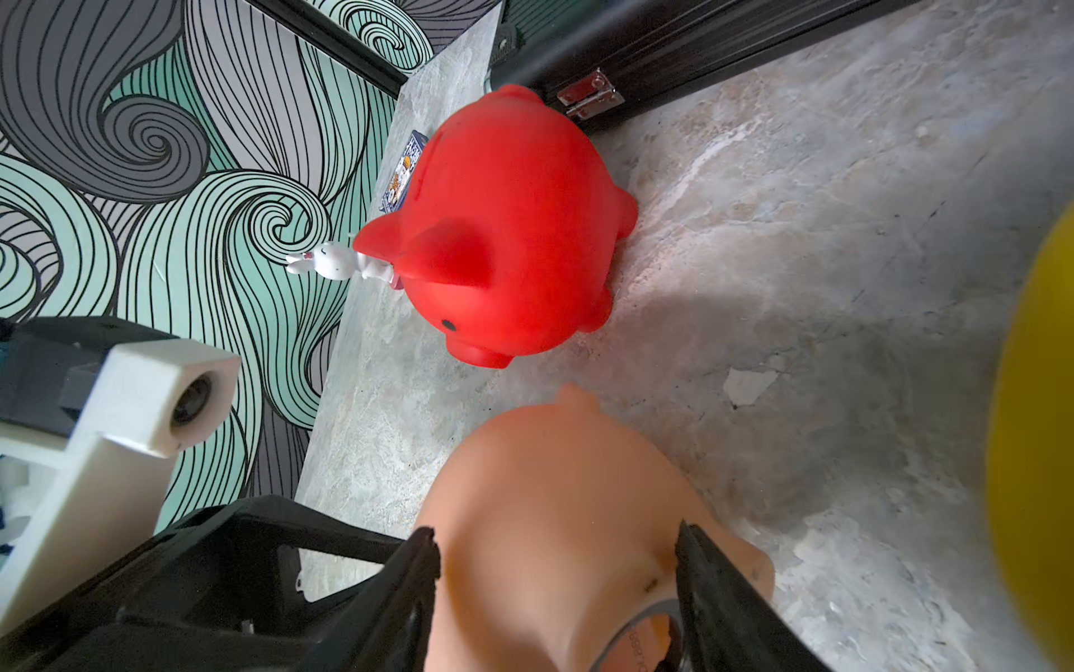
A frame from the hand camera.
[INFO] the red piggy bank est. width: 10.3 cm
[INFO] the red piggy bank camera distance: 15.0 cm
